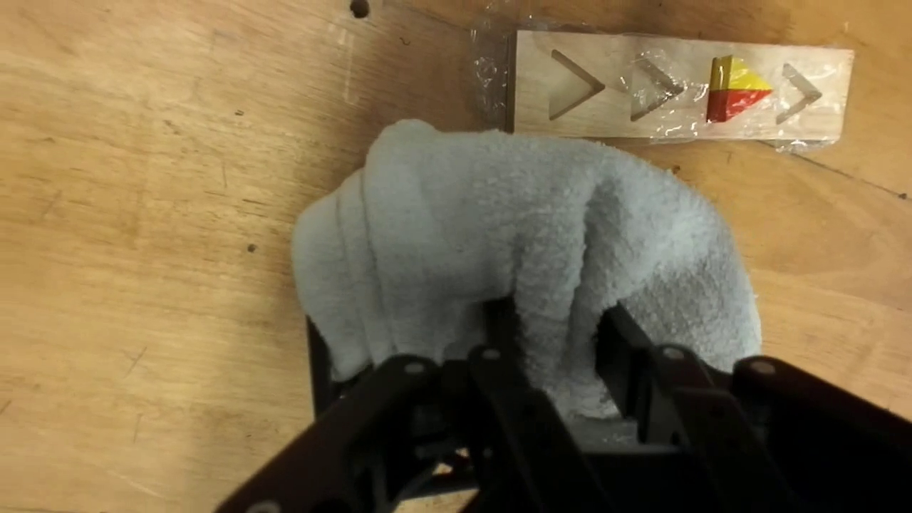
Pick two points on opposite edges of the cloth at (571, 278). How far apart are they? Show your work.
Physical span: about 14.7 cm
Opposite edges: (293, 245), (754, 300)
Apparent span = sqrt((754 - 293)^2 + (300 - 245)^2) = 464 px
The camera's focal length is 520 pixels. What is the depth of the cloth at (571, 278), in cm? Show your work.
Distance from the camera = focal length * physical span / apparent span = 520 * 14.7 / 464 = 16.5 cm
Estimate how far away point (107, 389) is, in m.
0.27
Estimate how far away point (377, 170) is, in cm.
16.1
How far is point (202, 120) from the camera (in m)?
0.25
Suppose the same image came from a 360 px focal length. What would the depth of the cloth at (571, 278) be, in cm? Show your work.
Distance from the camera = focal length * physical span / apparent span = 360 * 14.7 / 464 = 11.4 cm
